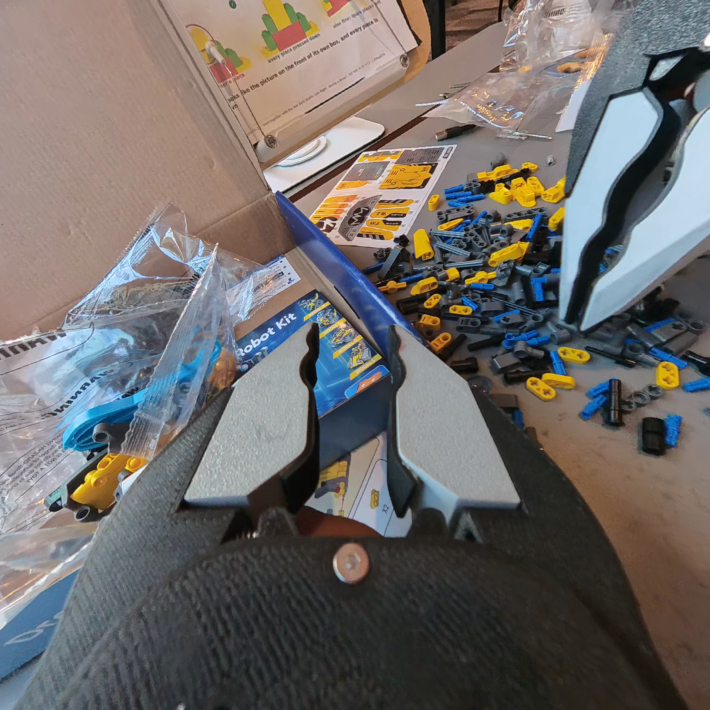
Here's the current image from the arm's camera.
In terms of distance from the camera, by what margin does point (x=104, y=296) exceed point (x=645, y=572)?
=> 11.5 cm
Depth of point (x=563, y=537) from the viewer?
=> 5.7 cm
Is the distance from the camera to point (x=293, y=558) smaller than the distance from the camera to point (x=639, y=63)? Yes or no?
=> yes
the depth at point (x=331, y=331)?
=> 22.8 cm
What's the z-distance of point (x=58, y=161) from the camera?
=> 23.9 cm
